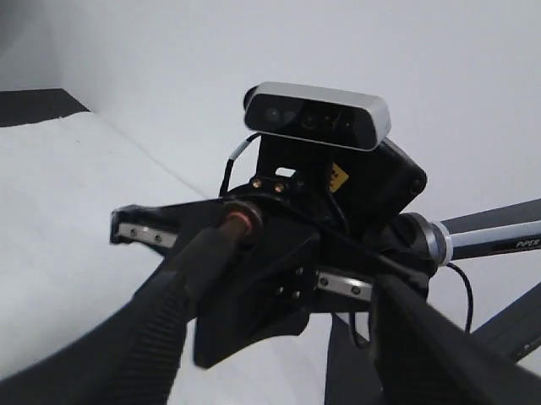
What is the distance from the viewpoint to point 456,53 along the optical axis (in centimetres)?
56.1

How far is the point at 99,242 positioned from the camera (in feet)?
1.734

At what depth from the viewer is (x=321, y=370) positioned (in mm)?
616

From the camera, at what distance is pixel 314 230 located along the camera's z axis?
7.40 inches

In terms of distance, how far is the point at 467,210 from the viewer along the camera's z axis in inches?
24.99

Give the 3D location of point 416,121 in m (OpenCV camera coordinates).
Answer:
(0.210, -0.091, 0.606)

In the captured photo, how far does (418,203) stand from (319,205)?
459 mm

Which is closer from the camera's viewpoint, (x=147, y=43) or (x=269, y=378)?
(x=269, y=378)

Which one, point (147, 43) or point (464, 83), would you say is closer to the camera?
point (464, 83)

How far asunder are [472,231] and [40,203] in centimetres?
47.8

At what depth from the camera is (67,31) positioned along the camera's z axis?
69.8 cm

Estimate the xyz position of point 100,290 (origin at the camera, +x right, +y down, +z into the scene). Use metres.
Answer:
(-0.190, 0.119, 0.468)

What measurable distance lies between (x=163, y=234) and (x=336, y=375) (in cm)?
51.1

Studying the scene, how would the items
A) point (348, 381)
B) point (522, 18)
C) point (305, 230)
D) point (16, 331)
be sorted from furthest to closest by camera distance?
1. point (348, 381)
2. point (522, 18)
3. point (16, 331)
4. point (305, 230)

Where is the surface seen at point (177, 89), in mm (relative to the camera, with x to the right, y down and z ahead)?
(-155, -157, 688)

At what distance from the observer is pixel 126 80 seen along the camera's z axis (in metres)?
0.704

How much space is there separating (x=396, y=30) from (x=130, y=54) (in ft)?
1.359

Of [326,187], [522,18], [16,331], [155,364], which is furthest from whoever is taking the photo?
[522,18]

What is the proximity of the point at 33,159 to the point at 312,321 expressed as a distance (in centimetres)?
49.4

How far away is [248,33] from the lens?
24.54 inches

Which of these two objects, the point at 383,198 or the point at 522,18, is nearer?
the point at 383,198

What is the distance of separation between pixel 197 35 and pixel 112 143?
25.6 centimetres

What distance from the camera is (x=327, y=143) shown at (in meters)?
0.216
